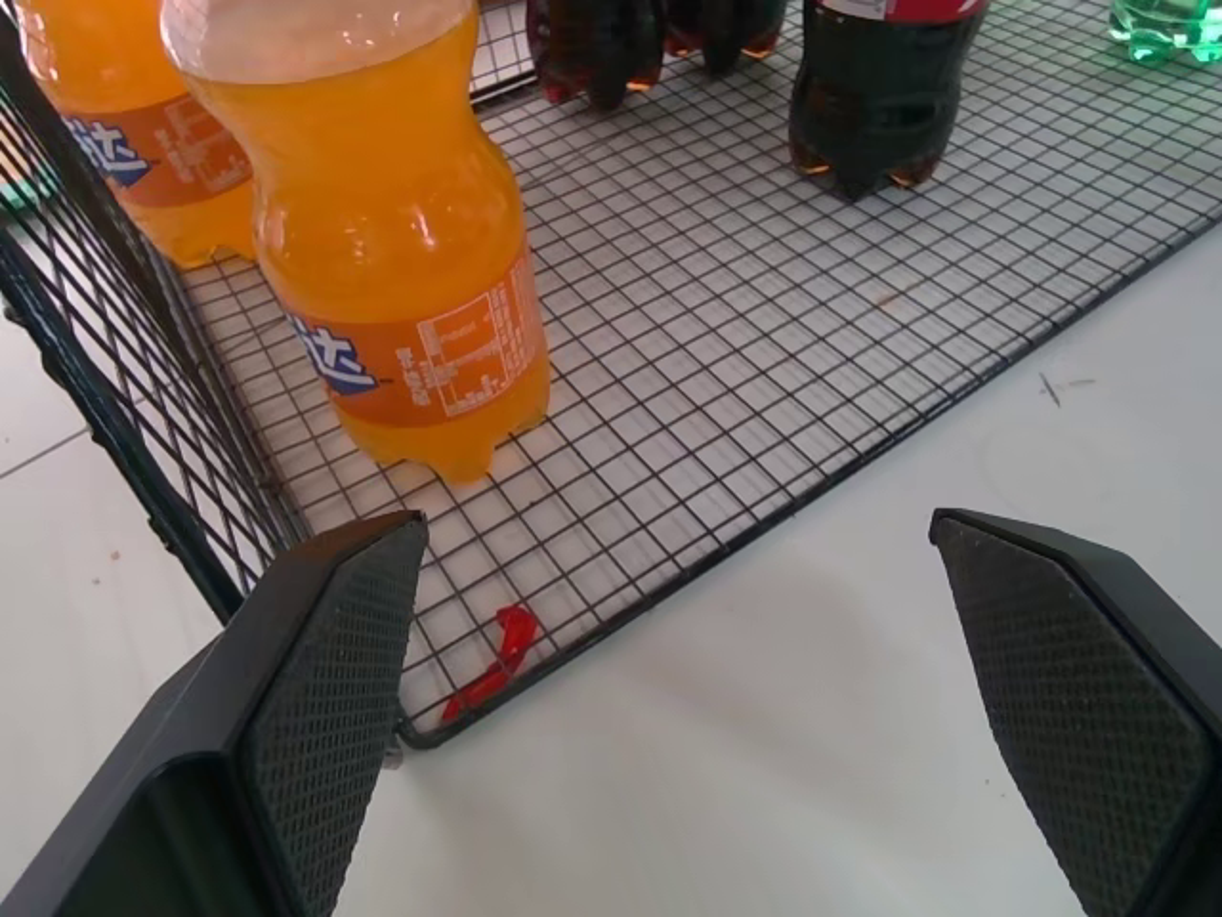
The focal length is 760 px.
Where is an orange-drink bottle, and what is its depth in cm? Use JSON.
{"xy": [382, 249], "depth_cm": 16.0}
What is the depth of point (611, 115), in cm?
34.6
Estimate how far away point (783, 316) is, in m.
0.254
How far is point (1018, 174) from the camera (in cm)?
29.3
